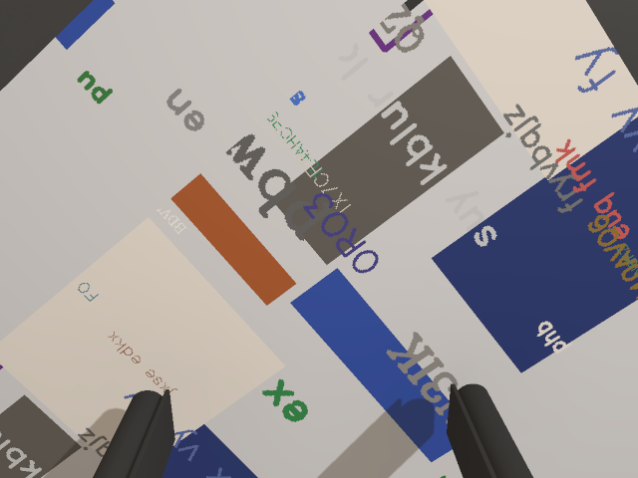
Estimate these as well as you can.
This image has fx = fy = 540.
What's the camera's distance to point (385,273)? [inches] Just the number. 5.5
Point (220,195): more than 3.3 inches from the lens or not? Yes
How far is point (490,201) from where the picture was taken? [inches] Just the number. 5.2
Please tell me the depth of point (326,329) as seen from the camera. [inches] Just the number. 5.7
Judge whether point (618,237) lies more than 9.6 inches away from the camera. No
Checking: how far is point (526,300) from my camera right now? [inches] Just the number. 5.5
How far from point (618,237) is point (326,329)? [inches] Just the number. 3.1
